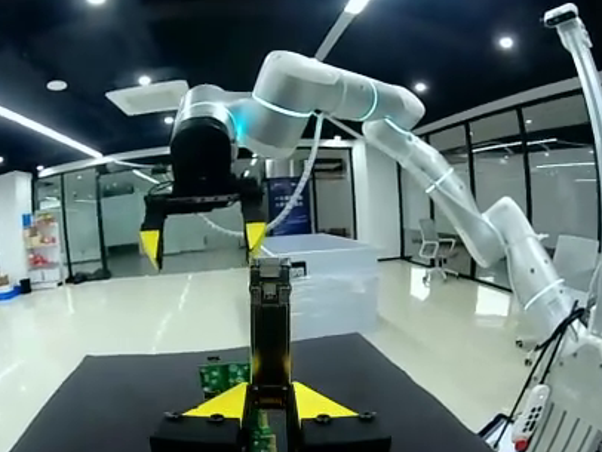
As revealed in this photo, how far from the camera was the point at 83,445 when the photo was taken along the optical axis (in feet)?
0.926

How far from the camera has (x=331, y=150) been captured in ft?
19.237

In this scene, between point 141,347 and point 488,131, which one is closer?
point 141,347

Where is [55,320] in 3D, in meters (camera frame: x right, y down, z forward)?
(-2.965, 1.046, 2.786)

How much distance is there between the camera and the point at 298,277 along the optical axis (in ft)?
7.945

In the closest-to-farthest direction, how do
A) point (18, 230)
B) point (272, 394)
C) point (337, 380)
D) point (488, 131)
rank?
1. point (272, 394)
2. point (337, 380)
3. point (488, 131)
4. point (18, 230)

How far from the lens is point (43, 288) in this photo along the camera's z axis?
14.118ft

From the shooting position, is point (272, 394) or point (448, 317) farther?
point (448, 317)

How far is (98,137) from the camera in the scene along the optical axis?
14.041 feet

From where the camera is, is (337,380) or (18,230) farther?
(18,230)

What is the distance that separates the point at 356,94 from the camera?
0.530 m

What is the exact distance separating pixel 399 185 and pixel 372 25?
3809mm

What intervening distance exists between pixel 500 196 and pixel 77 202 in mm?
6959

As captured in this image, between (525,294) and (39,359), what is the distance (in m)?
3.229

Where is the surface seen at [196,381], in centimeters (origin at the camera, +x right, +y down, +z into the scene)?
(-19.8, 29.3, 51.6)

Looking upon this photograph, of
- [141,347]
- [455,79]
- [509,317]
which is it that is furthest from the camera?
[455,79]

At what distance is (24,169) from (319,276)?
6.052 metres

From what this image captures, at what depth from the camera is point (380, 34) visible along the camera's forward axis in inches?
100.67

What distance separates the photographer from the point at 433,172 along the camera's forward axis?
655 millimetres

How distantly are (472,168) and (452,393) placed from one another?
346.5 cm

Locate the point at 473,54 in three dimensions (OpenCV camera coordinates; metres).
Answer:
(1.848, -1.898, 2.599)

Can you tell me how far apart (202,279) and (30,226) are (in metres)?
3.604

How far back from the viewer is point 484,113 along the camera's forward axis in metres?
3.640
